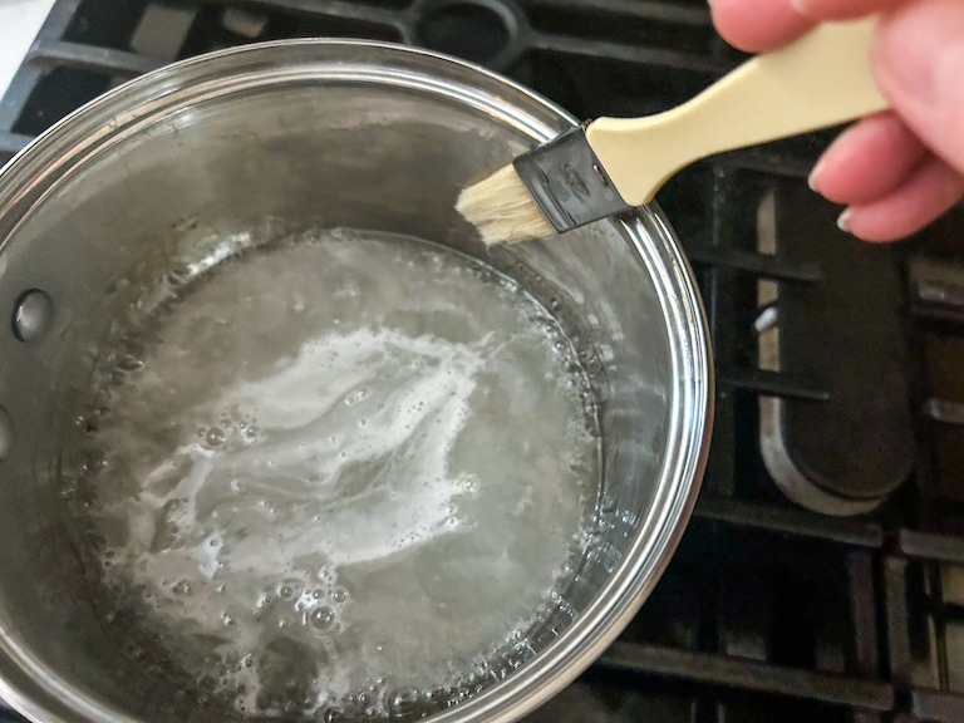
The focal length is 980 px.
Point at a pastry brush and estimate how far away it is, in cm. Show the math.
Pixel: (678, 138)
Opposite edges: (471, 221), (866, 59)
Size in the image = √((866 - 471)² + (221 - 59)²) = 427 px
Actual size ≈ 13.0 cm
Distance from the camera = focal length × actual size / size in the image = 980 × 13.0 / 427 = 29.8 cm
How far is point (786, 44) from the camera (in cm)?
25.8
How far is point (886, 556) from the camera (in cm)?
35.2
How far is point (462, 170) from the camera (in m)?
0.404
